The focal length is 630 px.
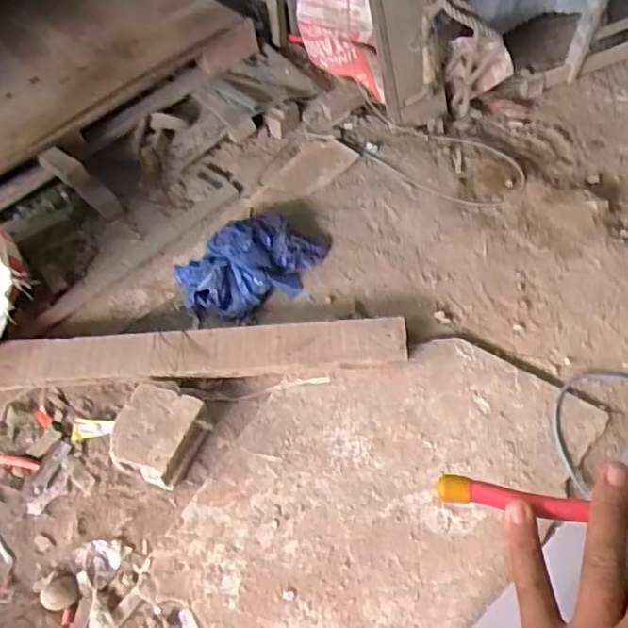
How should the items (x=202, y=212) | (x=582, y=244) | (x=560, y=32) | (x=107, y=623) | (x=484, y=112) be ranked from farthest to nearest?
(x=560, y=32)
(x=484, y=112)
(x=202, y=212)
(x=582, y=244)
(x=107, y=623)

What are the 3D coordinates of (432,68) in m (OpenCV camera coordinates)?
(0.376, -0.781, 2.009)

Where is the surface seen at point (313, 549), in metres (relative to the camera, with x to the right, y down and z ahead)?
(-0.001, 0.488, 1.311)

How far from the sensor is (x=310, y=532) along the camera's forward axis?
1.334 m

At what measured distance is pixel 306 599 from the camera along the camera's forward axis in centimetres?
125.6

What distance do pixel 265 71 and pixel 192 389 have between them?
1244 millimetres

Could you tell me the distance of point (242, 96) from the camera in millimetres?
2040

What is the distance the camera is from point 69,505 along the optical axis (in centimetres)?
139.9

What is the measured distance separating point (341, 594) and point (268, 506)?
0.770ft

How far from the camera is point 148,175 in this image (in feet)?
6.666

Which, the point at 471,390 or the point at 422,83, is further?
the point at 422,83

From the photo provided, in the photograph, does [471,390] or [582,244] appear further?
[582,244]

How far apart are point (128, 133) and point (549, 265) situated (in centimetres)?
138.9

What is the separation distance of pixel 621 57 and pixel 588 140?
517 mm

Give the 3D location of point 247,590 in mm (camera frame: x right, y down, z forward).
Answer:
(-134, 556, 1270)

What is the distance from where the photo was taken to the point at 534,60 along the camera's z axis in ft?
8.234

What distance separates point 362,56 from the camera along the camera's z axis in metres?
2.062

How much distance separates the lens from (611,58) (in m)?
2.344

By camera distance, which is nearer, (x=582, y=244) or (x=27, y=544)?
(x=27, y=544)

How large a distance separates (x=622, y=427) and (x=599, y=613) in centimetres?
125.9

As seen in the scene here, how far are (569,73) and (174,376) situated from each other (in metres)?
1.774

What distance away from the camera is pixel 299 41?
7.512 ft

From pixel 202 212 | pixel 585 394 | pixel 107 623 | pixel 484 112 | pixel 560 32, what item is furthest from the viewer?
pixel 560 32
